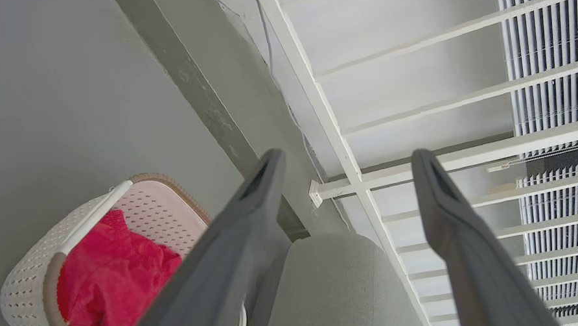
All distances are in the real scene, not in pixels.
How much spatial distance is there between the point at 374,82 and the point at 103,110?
0.750m

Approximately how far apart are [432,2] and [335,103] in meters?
0.431

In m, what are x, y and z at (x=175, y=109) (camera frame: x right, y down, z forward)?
(-0.244, -0.118, 0.722)

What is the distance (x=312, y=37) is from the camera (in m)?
0.969

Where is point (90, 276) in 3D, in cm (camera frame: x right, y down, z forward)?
(-23.2, 13.4, 41.1)

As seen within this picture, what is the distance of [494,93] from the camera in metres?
0.725

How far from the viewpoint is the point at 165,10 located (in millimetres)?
655

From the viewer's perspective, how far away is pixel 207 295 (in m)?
0.071

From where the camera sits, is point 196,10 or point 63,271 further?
point 196,10

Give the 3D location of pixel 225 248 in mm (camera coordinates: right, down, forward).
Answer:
(-14, 20, 78)

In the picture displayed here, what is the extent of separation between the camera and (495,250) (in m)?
0.065

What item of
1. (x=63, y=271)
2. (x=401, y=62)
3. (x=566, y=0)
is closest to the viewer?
(x=63, y=271)

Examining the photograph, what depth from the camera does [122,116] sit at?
0.610 m

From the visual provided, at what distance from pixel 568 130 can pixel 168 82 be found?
1025 millimetres

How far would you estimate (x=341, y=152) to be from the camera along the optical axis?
0.918 m

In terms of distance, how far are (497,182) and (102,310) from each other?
1.086 m

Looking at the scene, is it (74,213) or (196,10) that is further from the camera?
(196,10)

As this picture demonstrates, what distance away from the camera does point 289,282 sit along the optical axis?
708 millimetres

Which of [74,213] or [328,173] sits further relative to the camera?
[328,173]

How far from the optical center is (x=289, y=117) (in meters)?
1.059

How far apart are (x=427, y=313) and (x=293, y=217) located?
0.909m

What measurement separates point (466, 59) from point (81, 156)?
98.2cm

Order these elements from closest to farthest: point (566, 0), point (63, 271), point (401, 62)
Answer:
point (63, 271) < point (566, 0) < point (401, 62)
